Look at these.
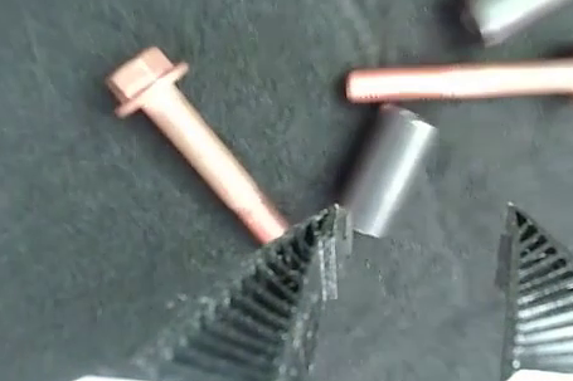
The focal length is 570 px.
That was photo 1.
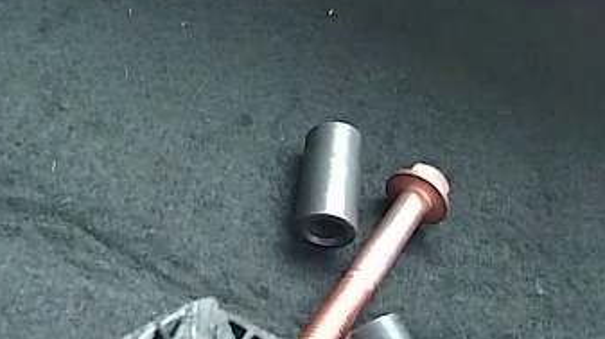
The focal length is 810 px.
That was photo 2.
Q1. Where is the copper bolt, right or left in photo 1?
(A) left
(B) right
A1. (A) left

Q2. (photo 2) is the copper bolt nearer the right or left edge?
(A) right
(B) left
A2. (A) right

